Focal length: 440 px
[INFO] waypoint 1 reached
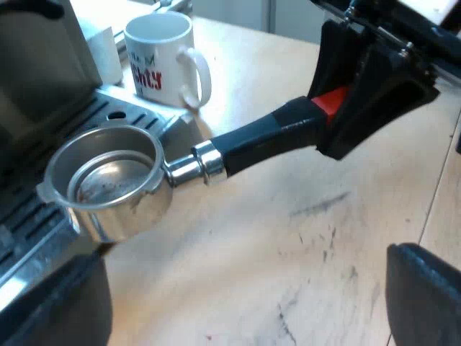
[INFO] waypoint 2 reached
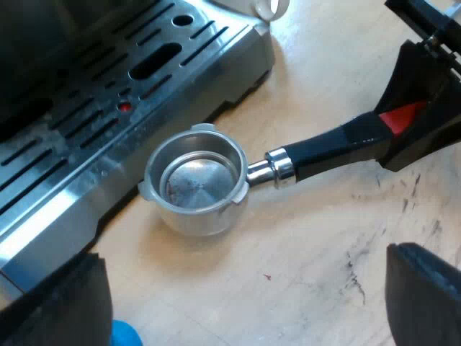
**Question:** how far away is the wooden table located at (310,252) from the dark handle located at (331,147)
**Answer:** Around 0.084 m.

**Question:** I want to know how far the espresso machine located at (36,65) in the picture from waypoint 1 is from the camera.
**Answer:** Around 0.418 m.

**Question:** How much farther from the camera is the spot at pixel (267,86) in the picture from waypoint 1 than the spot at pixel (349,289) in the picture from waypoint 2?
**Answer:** 0.289 m.

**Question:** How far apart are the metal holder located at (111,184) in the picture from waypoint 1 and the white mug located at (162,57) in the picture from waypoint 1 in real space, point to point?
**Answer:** Around 0.284 m.

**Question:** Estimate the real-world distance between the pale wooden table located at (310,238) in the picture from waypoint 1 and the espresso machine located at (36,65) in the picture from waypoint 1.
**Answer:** Around 0.306 m.

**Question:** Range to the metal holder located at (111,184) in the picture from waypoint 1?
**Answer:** Around 0.258 m.

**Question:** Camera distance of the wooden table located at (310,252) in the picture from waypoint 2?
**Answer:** Around 0.321 m.

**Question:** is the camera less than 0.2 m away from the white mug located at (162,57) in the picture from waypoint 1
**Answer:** No.

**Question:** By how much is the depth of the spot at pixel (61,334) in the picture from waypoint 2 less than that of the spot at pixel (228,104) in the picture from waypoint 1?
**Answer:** 0.473 m.

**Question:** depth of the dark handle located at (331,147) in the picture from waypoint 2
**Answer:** Around 0.282 m.

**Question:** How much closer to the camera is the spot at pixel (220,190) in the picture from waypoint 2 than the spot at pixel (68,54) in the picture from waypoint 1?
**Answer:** 0.166 m.

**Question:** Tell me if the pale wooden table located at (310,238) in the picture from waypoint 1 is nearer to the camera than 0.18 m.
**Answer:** No.

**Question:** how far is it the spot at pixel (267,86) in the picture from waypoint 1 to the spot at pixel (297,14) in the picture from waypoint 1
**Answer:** Around 0.877 m.

